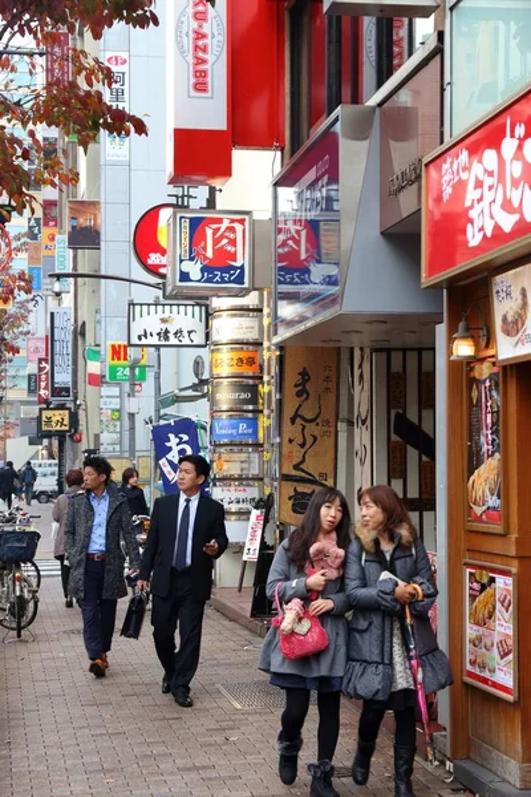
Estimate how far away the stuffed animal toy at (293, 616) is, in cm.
706.2
